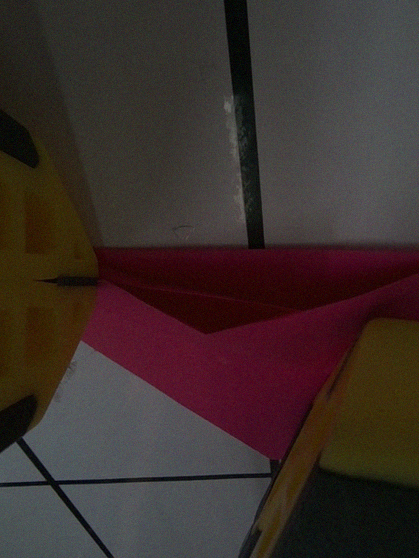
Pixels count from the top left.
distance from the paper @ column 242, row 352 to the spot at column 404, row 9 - 8.5cm
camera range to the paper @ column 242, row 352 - 10.7cm
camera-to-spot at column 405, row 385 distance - 6.9cm
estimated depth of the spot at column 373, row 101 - 7.1cm
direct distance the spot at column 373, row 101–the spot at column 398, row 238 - 3.3cm
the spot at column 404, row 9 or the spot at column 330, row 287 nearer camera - the spot at column 404, row 9
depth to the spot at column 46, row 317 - 7.2cm
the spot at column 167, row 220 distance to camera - 8.8cm
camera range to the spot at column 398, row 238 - 8.8cm
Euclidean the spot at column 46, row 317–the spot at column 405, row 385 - 7.0cm
